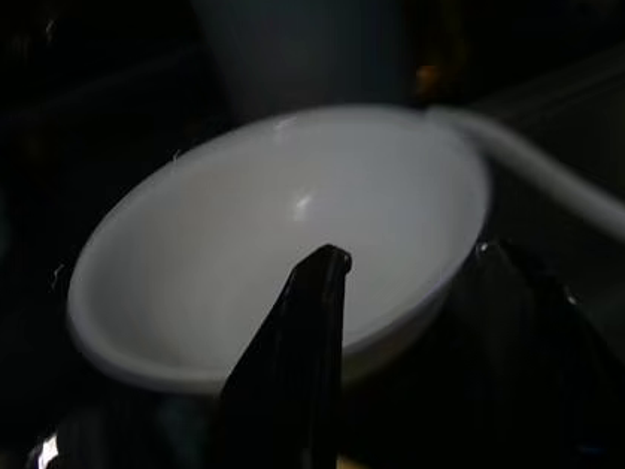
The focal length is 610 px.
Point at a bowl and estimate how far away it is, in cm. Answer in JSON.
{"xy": [181, 274], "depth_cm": 24.7}
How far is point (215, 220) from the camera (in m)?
0.27
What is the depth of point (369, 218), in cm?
26.5
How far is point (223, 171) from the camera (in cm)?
28.0
